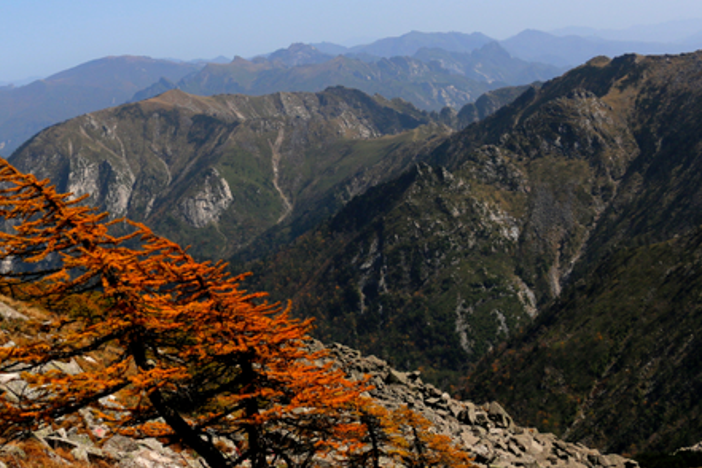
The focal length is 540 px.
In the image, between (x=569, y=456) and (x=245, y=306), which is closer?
(x=245, y=306)

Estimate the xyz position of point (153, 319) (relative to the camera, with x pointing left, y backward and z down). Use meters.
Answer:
(4.36, -11.64, 1.84)

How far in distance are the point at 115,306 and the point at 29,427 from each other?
2834 millimetres

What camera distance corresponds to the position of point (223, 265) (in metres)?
13.4

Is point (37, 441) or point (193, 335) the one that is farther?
point (37, 441)

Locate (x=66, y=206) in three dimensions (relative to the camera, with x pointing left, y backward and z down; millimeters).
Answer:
(6509, -11717, -629)

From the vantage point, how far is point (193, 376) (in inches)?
484

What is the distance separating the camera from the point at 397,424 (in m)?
22.8

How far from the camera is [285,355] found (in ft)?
43.6

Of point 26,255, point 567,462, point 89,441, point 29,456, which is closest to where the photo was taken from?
point 26,255

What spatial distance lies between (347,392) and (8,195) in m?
8.95

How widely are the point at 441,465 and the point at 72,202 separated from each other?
25697 millimetres

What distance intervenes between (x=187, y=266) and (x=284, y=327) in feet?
8.95

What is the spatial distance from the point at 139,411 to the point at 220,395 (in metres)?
1.83

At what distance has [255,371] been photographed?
12761 mm

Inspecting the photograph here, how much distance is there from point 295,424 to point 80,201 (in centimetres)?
737

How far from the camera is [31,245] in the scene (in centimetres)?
1156

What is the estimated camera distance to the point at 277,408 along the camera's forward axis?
12.3 m

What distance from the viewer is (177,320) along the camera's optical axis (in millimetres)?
11942

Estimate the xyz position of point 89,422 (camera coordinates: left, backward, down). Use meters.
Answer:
(10.83, -22.08, 7.71)

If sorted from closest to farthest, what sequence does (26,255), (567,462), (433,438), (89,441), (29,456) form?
1. (26,255)
2. (29,456)
3. (89,441)
4. (433,438)
5. (567,462)

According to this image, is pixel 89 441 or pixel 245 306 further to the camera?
pixel 89 441

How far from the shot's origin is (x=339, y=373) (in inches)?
531
